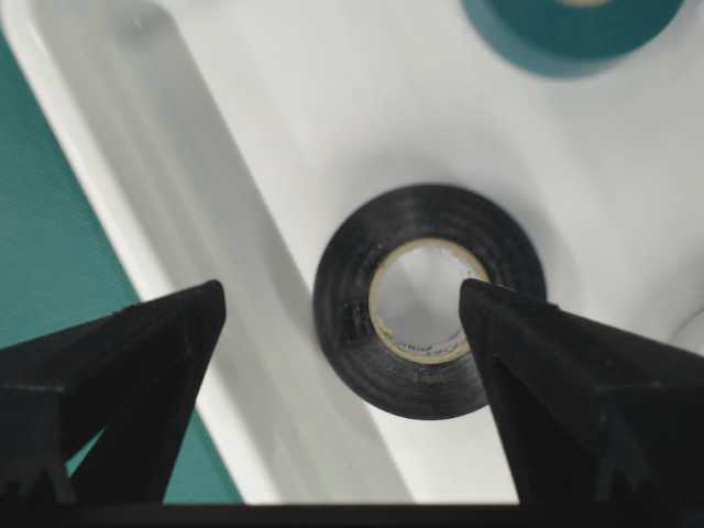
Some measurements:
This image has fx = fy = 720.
> What's the depth of pixel (x=537, y=426) in this frame?
12.4 centimeters
> How far is pixel (x=461, y=264) from me, looking through this camera?
22.5 centimeters
> Estimate how far pixel (x=264, y=234) lies from pixel (x=675, y=130) in the physical scene.
14.0 centimeters
> Please report the distance between the lens and pixel (x=292, y=35).
23.1 centimeters
> Give an estimate of the distance between pixel (x=461, y=264) and pixel (x=46, y=287).
13.3 centimeters
> So how far away from us is pixel (x=612, y=17) in this picture?
21.1 centimeters
> How far is pixel (x=292, y=35) located from pixel (x=612, y=17)?
9.8 centimeters
> Need depth of pixel (x=264, y=234) from the camera.
23.1 centimeters
